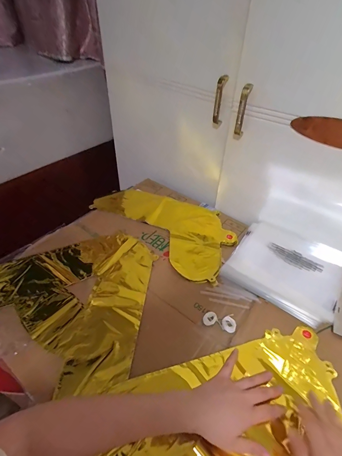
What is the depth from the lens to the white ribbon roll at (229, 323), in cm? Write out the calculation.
Edges: (229, 315), (229, 333)
Real span across the line of sight ≈ 3.4 cm
Apparent span = 333 - 315 = 18 px
Focal length ≈ 260 px
Distance from the camera = focal length × real span / apparent span = 260 × 3.4 / 18 = 49.1 cm
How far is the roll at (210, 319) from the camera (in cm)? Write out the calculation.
Edges: (202, 319), (217, 319)
Real span across the line of sight ≈ 2.9 cm
Apparent span = 217 - 202 = 15 px
Distance from the camera = focal length × real span / apparent span = 260 × 2.9 / 15 = 50.3 cm
